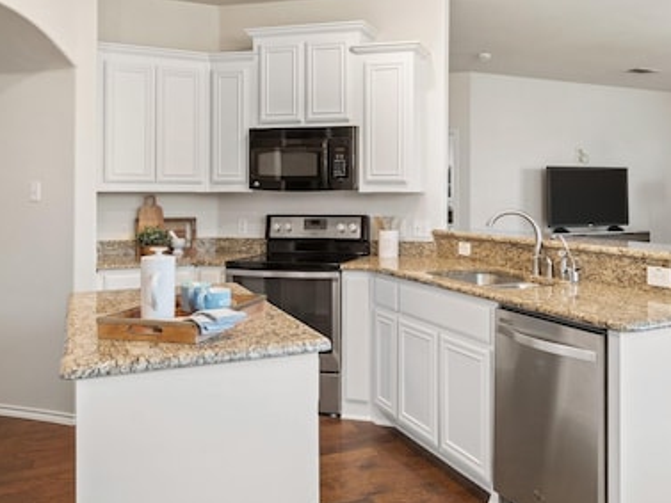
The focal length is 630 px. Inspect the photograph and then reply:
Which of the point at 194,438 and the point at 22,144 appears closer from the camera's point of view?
the point at 194,438

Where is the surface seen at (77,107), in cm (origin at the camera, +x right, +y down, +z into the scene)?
(-141, -80, 356)

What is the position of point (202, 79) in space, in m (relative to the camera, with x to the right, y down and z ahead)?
(-0.85, -1.12, 4.07)

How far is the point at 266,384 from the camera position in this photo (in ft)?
5.52

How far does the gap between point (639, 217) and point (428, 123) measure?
4.98 m

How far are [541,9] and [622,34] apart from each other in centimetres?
110

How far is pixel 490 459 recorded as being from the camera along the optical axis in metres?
2.52

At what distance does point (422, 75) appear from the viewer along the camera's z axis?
12.7ft

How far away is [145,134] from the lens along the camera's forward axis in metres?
3.96

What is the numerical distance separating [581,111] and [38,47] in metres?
5.96

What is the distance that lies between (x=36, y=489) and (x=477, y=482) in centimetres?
187

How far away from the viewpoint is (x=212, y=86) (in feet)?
13.4

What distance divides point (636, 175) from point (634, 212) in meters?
0.47

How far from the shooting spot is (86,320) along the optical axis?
198cm

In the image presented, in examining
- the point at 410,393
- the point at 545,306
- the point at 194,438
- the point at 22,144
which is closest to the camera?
the point at 194,438

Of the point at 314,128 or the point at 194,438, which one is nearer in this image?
the point at 194,438

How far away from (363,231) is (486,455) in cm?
190

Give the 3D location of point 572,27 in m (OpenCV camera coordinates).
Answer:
(1.89, -1.79, 4.76)

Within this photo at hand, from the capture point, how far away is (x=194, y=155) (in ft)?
13.5

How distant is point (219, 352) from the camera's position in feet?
5.28

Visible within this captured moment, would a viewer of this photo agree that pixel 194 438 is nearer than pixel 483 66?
Yes

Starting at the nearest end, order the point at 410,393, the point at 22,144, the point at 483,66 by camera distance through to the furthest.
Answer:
the point at 410,393 < the point at 22,144 < the point at 483,66

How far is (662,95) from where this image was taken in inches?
302
